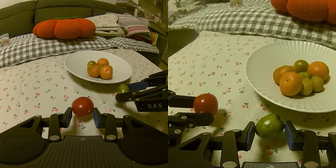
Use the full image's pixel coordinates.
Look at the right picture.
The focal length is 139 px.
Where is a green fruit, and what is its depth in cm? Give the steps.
Pixel: (269, 125)
Edges: (258, 135), (280, 118)
Apparent span = sqrt((280 - 258)**2 + (135 - 118)**2) = 28 px
Actual span ~ 2.8 cm
Distance = focal length * actual span / apparent span = 139 * 2.8 / 28 = 13.9 cm
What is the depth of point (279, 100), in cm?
18.4
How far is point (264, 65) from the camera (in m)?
0.262
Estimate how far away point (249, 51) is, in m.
0.357
